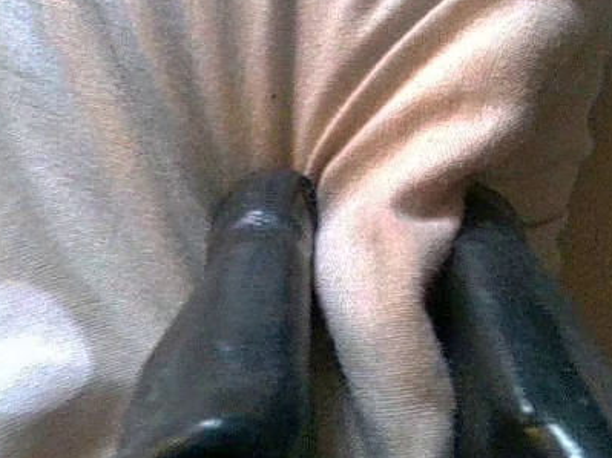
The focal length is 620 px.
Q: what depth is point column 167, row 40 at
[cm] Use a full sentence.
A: Point column 167, row 40 sits 8.8 cm from the camera.
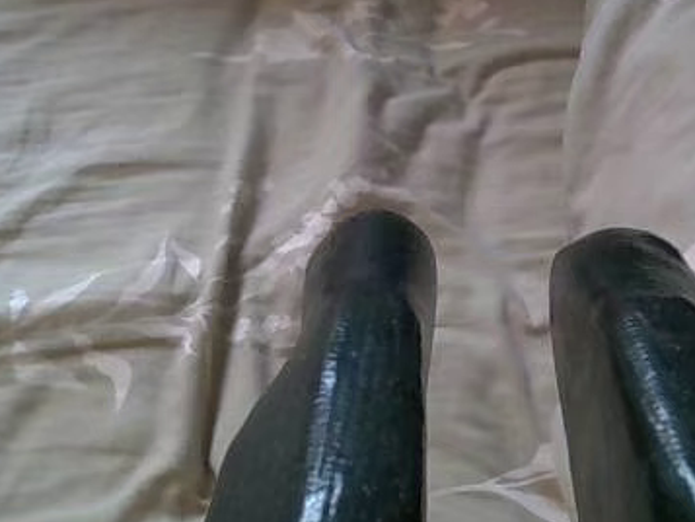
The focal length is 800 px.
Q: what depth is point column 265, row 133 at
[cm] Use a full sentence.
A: Point column 265, row 133 sits 50.2 cm from the camera.
